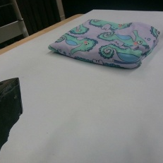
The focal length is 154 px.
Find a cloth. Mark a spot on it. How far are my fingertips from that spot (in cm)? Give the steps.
Where the fingertips would meet: at (95, 88), depth ≈ 11.4 cm
Cloth: at (106, 43), depth ≈ 31.1 cm
Forward = object depth - fingertip depth = 31.1 - 11.4 = 19.7 cm
Right of the fingertips ≈ 3.8 cm
Down from the fingertips ≈ -7.9 cm
Straight-line distance = sqrt(forward^2 + right^2 + down^2) = sqrt(19.7^2 + 3.8^2 + (-7.9)^2) = 21.6 cm
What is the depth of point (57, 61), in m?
0.348
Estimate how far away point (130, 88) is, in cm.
24.2
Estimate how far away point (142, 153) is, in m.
0.160
